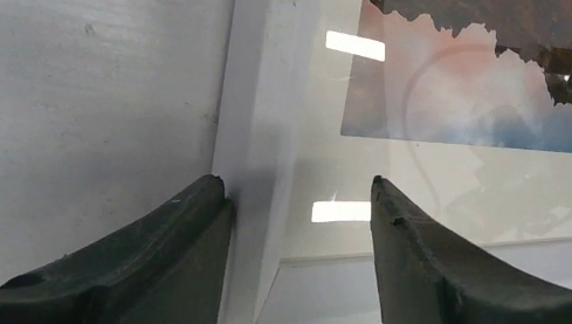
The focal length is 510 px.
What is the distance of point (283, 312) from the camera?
0.592 feet

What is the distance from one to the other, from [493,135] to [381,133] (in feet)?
0.207

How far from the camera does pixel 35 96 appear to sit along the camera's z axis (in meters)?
0.142

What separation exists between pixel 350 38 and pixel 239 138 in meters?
0.055

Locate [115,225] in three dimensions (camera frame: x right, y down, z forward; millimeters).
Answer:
(-53, 19, 161)

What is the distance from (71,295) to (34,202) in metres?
0.096

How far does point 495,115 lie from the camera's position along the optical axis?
0.221 m

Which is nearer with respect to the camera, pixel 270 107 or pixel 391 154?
pixel 270 107

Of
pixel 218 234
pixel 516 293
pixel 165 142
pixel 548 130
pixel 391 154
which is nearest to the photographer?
pixel 516 293

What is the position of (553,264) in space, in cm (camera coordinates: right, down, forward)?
(14.1, 5.4, 26.1)

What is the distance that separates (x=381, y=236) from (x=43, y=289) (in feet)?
0.243

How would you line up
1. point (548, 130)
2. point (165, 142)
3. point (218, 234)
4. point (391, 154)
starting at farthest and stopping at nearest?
point (548, 130) > point (391, 154) > point (165, 142) > point (218, 234)

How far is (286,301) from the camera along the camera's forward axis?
0.601ft

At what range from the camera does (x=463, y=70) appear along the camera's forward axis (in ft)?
0.677

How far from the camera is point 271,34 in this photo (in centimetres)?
15.9

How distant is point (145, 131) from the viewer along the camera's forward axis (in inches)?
6.23

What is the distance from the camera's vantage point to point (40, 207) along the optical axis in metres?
0.150

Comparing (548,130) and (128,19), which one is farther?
(548,130)

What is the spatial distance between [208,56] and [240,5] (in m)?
0.019

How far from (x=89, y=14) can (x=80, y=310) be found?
0.105 meters

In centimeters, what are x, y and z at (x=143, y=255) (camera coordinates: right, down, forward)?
(-2.4, 1.6, 8.9)

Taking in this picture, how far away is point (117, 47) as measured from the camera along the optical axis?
5.84 inches
